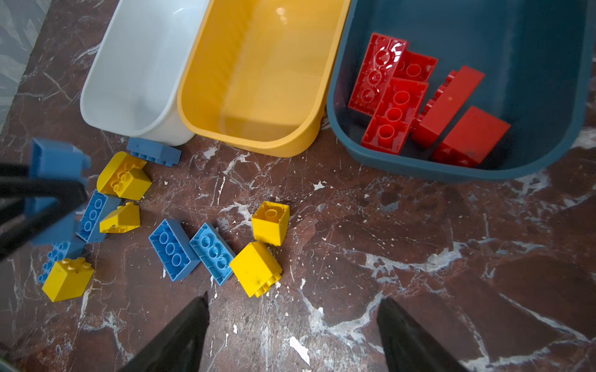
the teal container at (435,169) left-right relation to gripper = right
vertical error from the gripper axis to the teal container at (435,169), wrist view (mm; count up as positive) = 31
